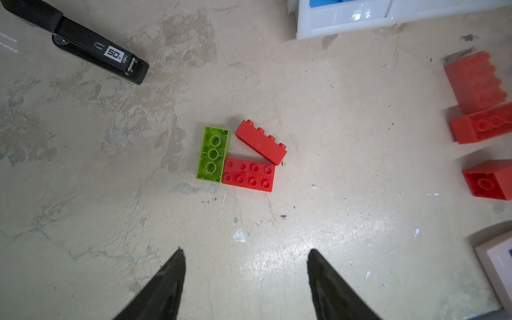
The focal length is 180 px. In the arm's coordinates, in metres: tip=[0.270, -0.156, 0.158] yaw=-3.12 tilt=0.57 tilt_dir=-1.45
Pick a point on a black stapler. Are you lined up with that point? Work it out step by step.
Black stapler: pixel (91, 47)
Going straight down, the gripper lands at: (251, 207)
Gap right in the image: about -0.193 m
Gap up in the image: about 0.185 m
Image right, in the arm's axes = (cos(yaw), sin(yaw)) = (cos(-3.12), sin(-3.12)) = (-1.000, -0.022)
Image up, in the arm's axes = (-sin(yaw), cos(yaw)) = (0.022, -1.000)
Move = gap right * image right + gap up * image up = -0.193 * (-1.000, -0.022) + 0.185 * (0.022, -1.000) = (0.197, -0.181) m
New position = tip + move = (0.270, -0.156) + (0.197, -0.181) = (0.467, -0.337) m
Distance to move = sqrt(0.197^2 + (-0.181)^2) = 0.268 m
Lined up (within 0.02 m)? 0.268 >= 0.02, so no
